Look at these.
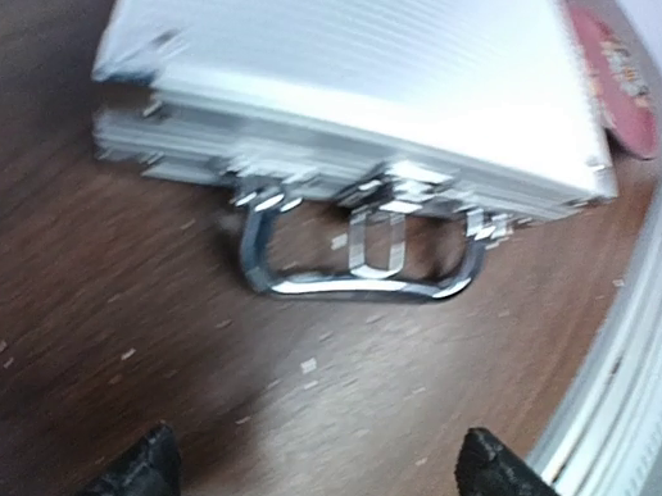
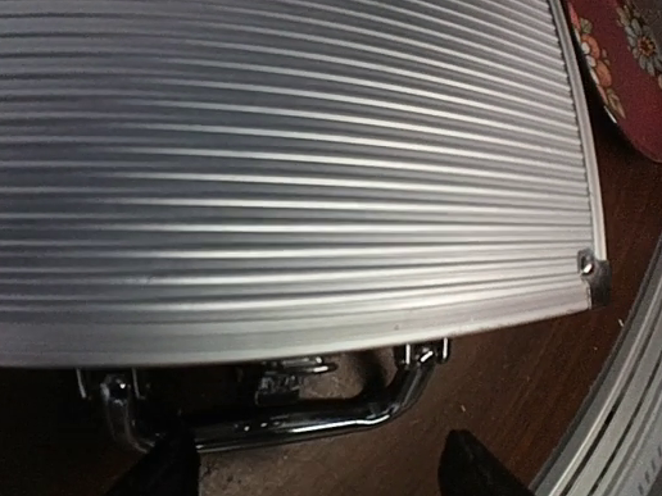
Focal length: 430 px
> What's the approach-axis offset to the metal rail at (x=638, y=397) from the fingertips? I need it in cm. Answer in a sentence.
Only counting the approach direction, the metal rail at (x=638, y=397) is forward of the fingertip plane by 9.5 centimetres.
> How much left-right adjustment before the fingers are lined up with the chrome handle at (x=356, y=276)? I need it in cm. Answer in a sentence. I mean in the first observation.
To be in line with the chrome handle at (x=356, y=276), the fingertips should slide 1.4 centimetres to the right.
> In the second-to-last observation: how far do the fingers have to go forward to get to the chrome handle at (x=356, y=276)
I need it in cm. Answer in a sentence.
The gripper's remaining advance to be level with the chrome handle at (x=356, y=276) is 8.0 centimetres.
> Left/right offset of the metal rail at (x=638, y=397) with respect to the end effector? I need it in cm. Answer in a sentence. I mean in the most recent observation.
Taken left-right from the claw, the metal rail at (x=638, y=397) is located 21.8 centimetres to the right.
